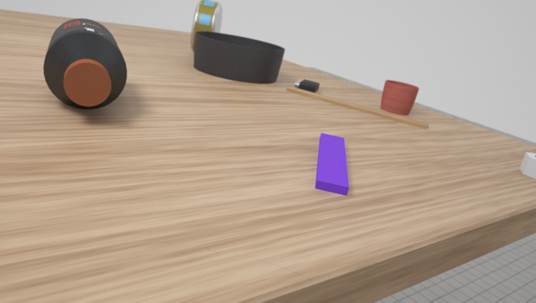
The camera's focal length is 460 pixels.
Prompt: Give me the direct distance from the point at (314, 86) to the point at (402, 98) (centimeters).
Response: 11 cm

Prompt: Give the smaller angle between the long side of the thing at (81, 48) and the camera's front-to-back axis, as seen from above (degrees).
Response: 25 degrees

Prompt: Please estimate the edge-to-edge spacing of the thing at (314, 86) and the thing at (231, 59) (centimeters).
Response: 3 cm

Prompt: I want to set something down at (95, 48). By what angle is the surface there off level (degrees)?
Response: 34 degrees

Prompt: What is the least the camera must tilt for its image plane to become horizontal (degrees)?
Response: 72 degrees

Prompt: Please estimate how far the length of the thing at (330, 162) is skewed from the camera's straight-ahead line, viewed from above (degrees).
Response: 4 degrees

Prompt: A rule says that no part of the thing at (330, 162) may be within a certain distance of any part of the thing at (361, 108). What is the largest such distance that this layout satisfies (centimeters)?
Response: 16 cm

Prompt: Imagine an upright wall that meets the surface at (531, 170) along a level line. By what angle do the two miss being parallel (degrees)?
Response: 0 degrees

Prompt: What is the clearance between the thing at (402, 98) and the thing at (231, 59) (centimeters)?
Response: 14 cm

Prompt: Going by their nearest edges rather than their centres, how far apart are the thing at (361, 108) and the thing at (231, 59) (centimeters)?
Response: 3 cm

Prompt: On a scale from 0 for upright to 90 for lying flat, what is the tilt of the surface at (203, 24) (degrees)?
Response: 10 degrees

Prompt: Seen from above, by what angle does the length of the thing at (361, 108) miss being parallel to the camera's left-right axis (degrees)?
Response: 25 degrees

